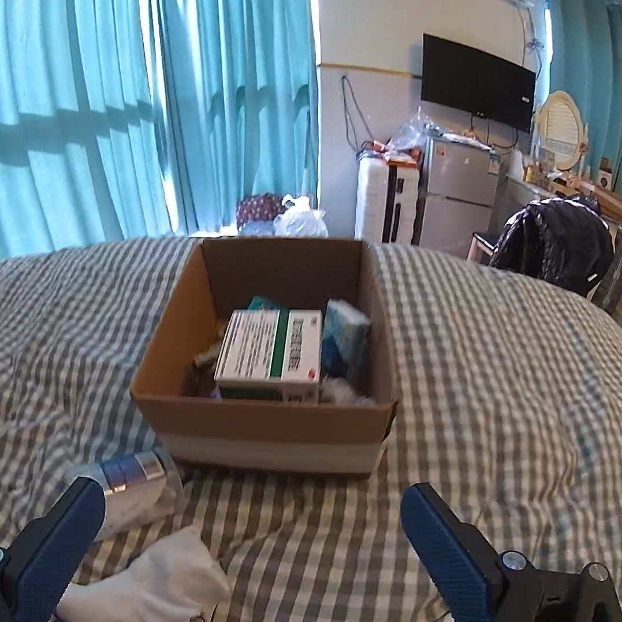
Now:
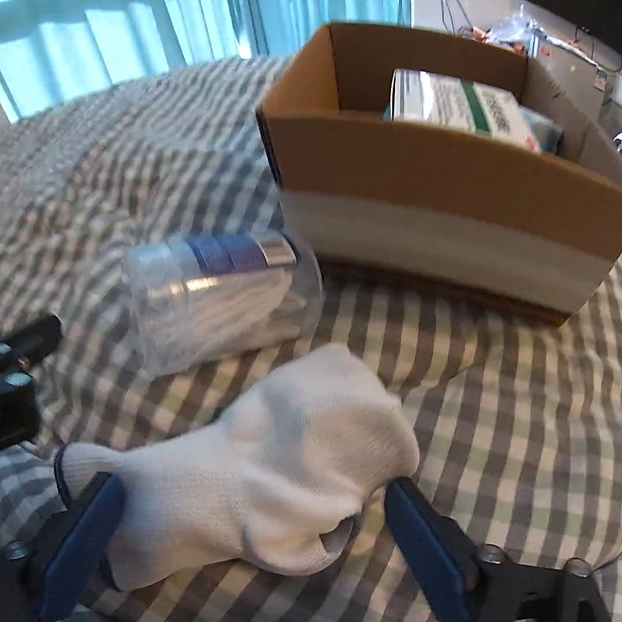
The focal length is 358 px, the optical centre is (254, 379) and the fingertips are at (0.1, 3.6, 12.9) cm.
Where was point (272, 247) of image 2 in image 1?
[151, 466]
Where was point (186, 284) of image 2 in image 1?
[102, 492]
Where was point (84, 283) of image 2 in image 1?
[39, 471]
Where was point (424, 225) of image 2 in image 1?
[240, 446]
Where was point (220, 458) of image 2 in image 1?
[129, 589]
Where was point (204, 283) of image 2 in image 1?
[112, 491]
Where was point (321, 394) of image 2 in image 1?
[177, 561]
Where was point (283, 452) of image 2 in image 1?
[159, 587]
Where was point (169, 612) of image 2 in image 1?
out of view
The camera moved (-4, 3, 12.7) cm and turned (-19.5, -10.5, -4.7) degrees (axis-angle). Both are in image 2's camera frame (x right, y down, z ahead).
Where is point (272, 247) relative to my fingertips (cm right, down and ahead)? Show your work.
In image 1: (151, 466)
Lens distortion: too large to triangulate
Depth by eye ≈ 15.8 cm
Right of the camera ≈ 0.9 cm
Down from the camera ≈ -6.1 cm
Offset = (right, down, depth) − fingertips = (0.9, -6.1, 15.8) − (0.1, 3.6, 12.9) = (0.8, -9.7, 2.9) cm
Would the fingertips close on that exact spot? no
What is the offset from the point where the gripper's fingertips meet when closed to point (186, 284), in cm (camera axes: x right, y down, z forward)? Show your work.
In image 1: (102, 492)
Lens distortion: too large to triangulate
Depth by eye ≈ 14.8 cm
Right of the camera ≈ -2.9 cm
Down from the camera ≈ -4.1 cm
Offset = (right, down, depth) − fingertips = (-2.9, -4.1, 14.8) − (0.1, 3.6, 12.9) = (-3.0, -7.7, 1.9) cm
Would the fingertips close on that exact spot? no
